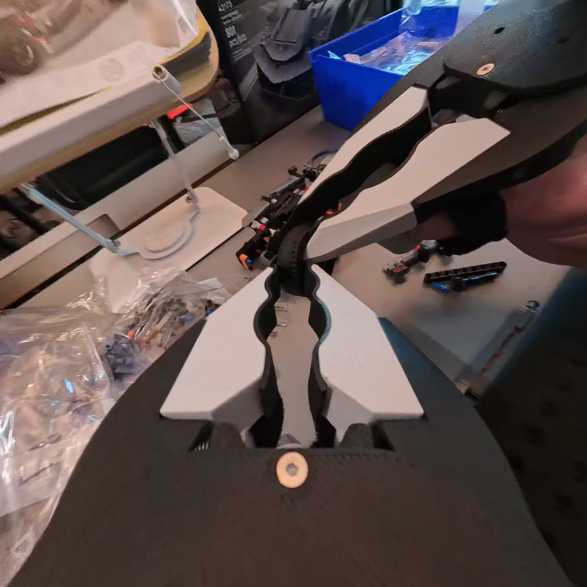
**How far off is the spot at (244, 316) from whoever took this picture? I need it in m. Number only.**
0.095

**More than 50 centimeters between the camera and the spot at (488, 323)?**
No

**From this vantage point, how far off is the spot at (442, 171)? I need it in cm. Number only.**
10.3

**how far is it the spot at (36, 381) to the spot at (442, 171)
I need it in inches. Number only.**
11.8

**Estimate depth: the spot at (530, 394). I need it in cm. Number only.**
16.5

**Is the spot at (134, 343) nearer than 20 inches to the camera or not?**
Yes

